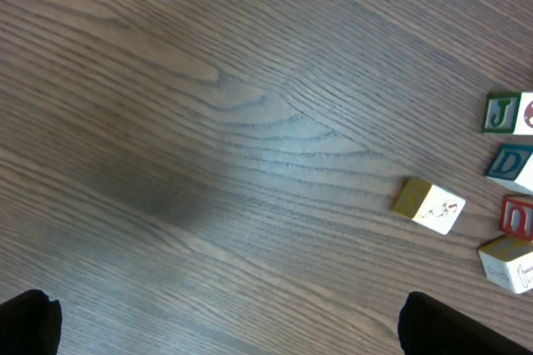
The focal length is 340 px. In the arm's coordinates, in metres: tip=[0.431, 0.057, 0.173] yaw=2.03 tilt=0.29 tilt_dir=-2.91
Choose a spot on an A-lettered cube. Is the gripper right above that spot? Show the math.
A-lettered cube: pixel (513, 257)
Going straight down, the gripper lands at: (200, 194)
Error right in the image ≈ 0.244 m
Error up in the image ≈ -0.045 m
Image right, in the arm's axes = (cos(yaw), sin(yaw)) = (cos(2.03), sin(2.03)) = (-0.443, 0.896)
Image up, in the arm's axes = (-sin(yaw), cos(yaw)) = (-0.896, -0.443)
Move = error right × image right + error up × image up = 0.244 × (-0.443, 0.896) + (-0.045) × (-0.896, -0.443) = (-0.068, 0.239) m
Target = tip + move = (0.431, 0.057) + (-0.068, 0.239) = (0.363, 0.296) m
Length of the move = √((-0.068)² + 0.239²) = 0.248 m
Lined up (within 0.02 m)? 0.248 ≥ 0.02, so no
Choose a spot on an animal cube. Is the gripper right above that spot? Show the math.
Animal cube: pixel (429, 204)
Going straight down, the gripper lands at: (200, 194)
Error right in the image ≈ 0.168 m
Error up in the image ≈ -0.001 m
Image right, in the arm's axes = (cos(yaw), sin(yaw)) = (cos(2.03), sin(2.03)) = (-0.443, 0.896)
Image up, in the arm's axes = (-sin(yaw), cos(yaw)) = (-0.896, -0.443)
Move = error right × image right + error up × image up = 0.168 × (-0.443, 0.896) + (-0.001) × (-0.896, -0.443) = (-0.074, 0.151) m
Target = tip + move = (0.431, 0.057) + (-0.074, 0.151) = (0.357, 0.208) m
Length of the move = √((-0.074)² + 0.151²) = 0.168 m
Lined up (within 0.02 m)? 0.168 ≥ 0.02, so no
